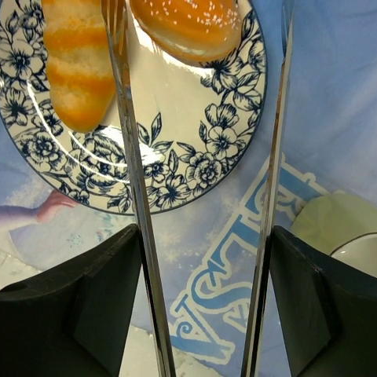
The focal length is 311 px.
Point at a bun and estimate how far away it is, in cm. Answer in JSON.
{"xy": [187, 23], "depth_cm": 19.5}
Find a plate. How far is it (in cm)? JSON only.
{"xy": [191, 169], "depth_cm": 25.9}
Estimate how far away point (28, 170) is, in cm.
28.3
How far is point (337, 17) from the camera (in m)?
0.230
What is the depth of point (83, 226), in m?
0.292
